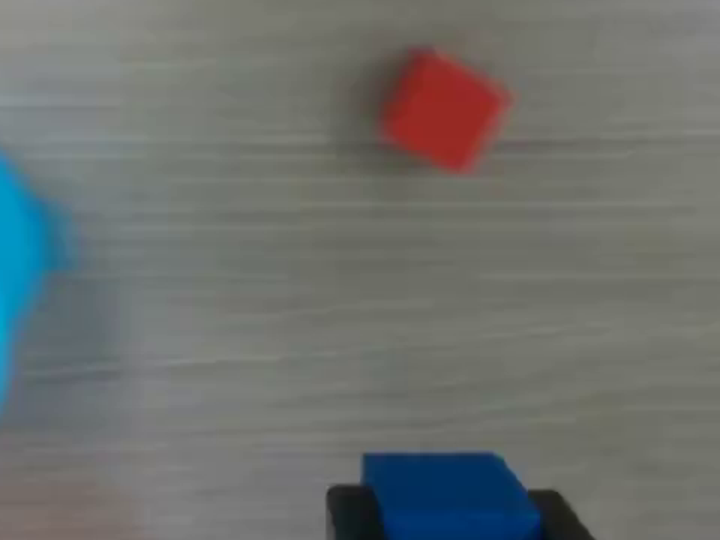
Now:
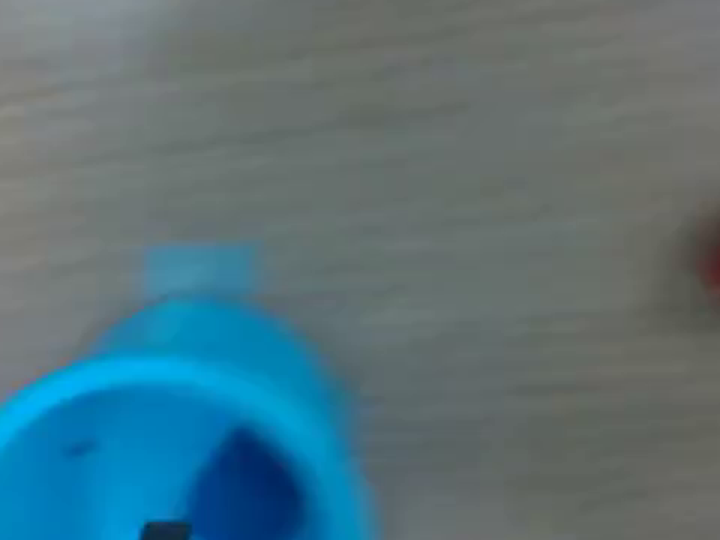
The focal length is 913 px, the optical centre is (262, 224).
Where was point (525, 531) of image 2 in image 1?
[210, 356]
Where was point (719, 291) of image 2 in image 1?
[391, 139]
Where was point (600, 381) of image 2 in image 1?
[281, 218]
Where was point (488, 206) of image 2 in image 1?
[180, 38]
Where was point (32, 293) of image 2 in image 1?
out of view
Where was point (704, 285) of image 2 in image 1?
[377, 132]
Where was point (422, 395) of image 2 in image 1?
[117, 220]
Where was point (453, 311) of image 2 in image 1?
[147, 140]
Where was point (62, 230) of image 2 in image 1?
out of view
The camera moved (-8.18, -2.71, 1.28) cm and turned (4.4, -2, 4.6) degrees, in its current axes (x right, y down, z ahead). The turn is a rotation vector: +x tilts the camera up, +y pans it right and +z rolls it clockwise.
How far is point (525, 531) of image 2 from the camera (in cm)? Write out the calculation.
Match in image 1: (210, 356)
Lens distortion: small
Corrected for the turn = (210, 356) rotated by (-4.4, 2, -4.6) degrees = (255, 431)
Shift in x = 255 - 525 = -270 px
Pixels from centre = 255 - 262 = -7 px
Depth = (focal length * move right - pixels from centre * move ahead) / shift = (913 * (-8.18) - (-7) * 1.28) / (-270) = (-7468.34 - (-8.96)) / (-270) = -7459.38 / (-270) = 27.6 cm
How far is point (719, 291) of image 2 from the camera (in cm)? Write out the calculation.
Match in image 1: (391, 139)
Lens distortion: small
Corrected for the turn = (391, 139) rotated by (-4.4, 2, -4.6) degrees = (419, 198)
Shift in x = 419 - 719 = -300 px
Pixels from centre = 419 - 262 = 157 px
Depth = (focal length * move right - pixels from centre * move ahead) / shift = (913 * (-8.18) - 157 * 1.28) / (-300) = (-7468.34 - 200.96) / (-300) = -7669.3 / (-300) = 25.6 cm
